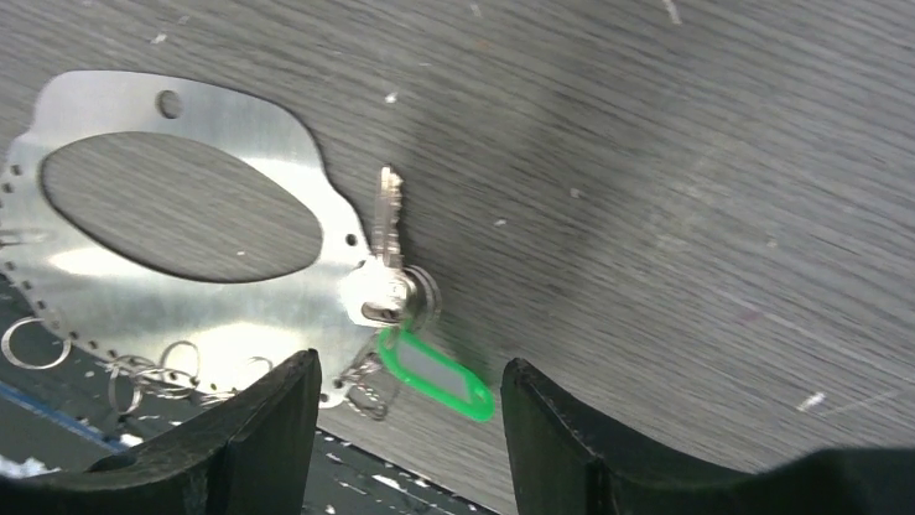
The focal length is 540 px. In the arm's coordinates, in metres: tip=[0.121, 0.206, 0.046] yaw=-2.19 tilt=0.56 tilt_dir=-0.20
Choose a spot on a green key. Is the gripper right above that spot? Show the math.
Green key: pixel (433, 378)
Going straight down, the gripper lands at: (437, 320)
Error right in the picture ≈ -0.001 m
Error up in the picture ≈ -0.023 m
Picture right, in the arm's axes = (cos(yaw), sin(yaw)) = (cos(-2.19), sin(-2.19)) = (-0.580, -0.814)
Picture up, in the arm's axes = (-sin(yaw), cos(yaw)) = (0.814, -0.580)
Move = error right × picture right + error up × picture up = -0.001 × (-0.580, -0.814) + (-0.023) × (0.814, -0.580) = (-0.018, 0.014) m
New position = tip + move = (0.121, 0.206) + (-0.018, 0.014) = (0.103, 0.220) m
Length of the move = √((-0.018)² + 0.014²) = 0.023 m
Lined up (within 0.02 m)? 0.023 ≥ 0.02, so no
